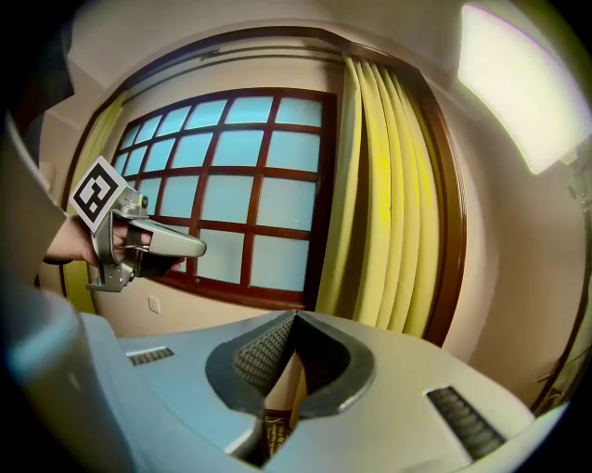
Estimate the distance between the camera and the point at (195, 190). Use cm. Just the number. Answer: 56.5
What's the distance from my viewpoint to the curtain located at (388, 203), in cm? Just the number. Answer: 35.5
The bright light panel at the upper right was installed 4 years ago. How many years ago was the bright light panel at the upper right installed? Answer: 4 years ago
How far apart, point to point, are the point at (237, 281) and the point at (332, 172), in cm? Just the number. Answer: 63.0
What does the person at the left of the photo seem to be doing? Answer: Holding up a hand-held gripper device
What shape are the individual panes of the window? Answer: The panes are rectangular, though the lens makes them look curved.
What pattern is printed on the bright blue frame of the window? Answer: The window frame is reddish-brown, not blue.
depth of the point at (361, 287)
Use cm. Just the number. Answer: 34.7
